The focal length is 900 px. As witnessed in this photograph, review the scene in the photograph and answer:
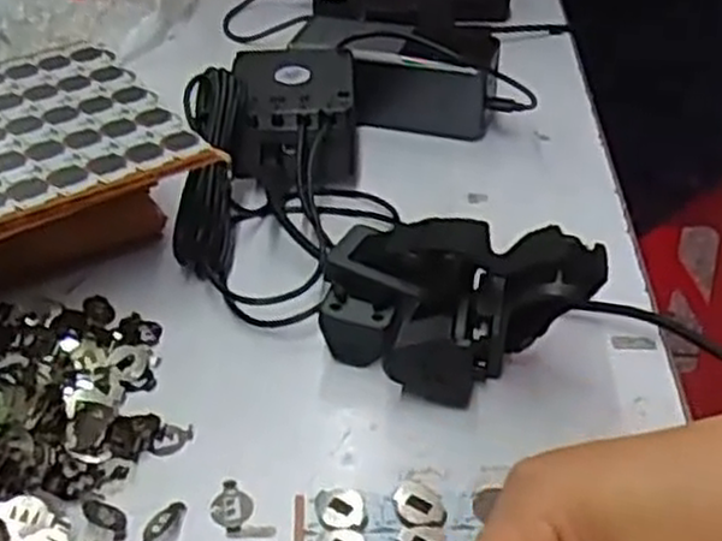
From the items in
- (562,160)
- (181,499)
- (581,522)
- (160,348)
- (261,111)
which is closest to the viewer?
(581,522)

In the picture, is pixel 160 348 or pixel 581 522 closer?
pixel 581 522

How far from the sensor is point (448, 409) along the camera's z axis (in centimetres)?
39.3

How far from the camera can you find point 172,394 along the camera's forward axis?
40.2 centimetres

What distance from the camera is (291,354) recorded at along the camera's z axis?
421mm

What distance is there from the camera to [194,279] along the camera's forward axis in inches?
18.11

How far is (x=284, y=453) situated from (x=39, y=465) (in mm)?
97

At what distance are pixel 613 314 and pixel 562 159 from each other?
0.503ft

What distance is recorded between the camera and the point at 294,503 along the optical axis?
354 millimetres

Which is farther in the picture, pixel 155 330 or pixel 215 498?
pixel 155 330

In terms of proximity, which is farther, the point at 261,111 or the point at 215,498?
the point at 261,111

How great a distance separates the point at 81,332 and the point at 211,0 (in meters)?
0.407

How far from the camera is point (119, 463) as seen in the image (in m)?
0.370

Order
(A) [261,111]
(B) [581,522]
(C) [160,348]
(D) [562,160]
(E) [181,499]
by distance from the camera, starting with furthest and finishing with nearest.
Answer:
(D) [562,160] → (A) [261,111] → (C) [160,348] → (E) [181,499] → (B) [581,522]

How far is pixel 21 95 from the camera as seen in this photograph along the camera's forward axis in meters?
0.467

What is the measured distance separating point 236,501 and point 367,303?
104mm

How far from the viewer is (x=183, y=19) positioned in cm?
71.9

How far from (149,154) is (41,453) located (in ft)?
0.468

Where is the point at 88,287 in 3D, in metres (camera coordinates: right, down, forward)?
(-0.139, 0.009, 0.460)

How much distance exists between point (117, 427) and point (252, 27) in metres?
0.415

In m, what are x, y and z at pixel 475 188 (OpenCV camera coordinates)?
(0.068, -0.049, 0.529)

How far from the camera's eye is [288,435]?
0.383m

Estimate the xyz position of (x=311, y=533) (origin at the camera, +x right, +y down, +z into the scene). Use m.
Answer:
(-0.019, 0.100, 0.341)
